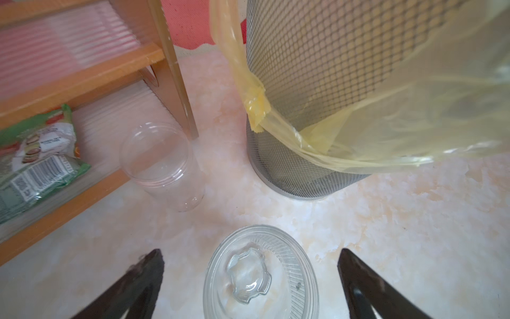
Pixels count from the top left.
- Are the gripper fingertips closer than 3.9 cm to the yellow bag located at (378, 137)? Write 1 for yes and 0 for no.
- 0
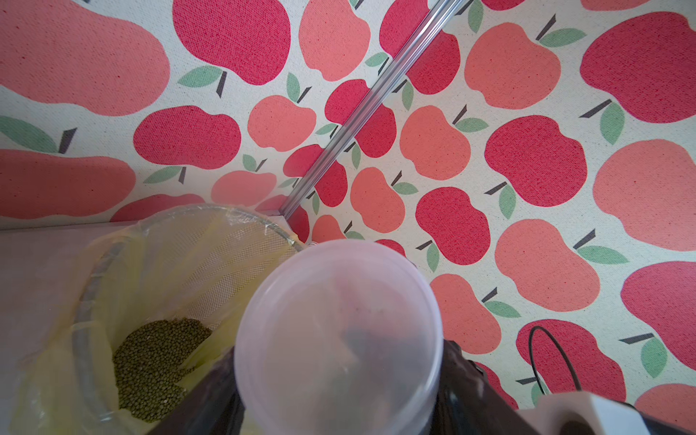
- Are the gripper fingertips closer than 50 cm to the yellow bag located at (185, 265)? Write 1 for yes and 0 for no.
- 1
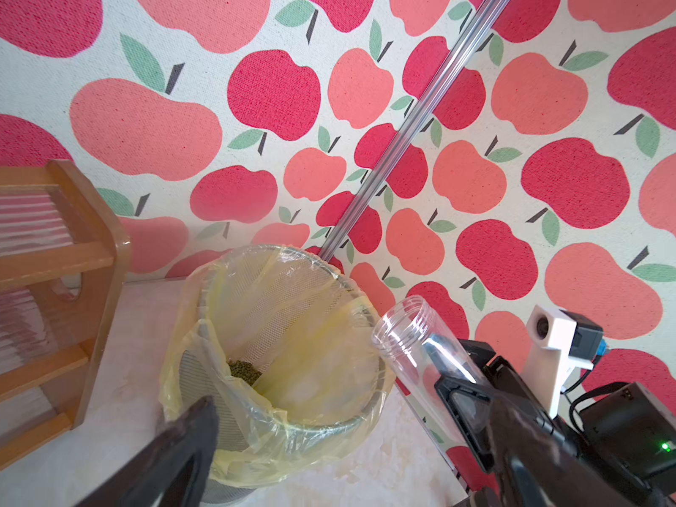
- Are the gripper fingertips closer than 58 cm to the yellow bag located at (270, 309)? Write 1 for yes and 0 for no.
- 1
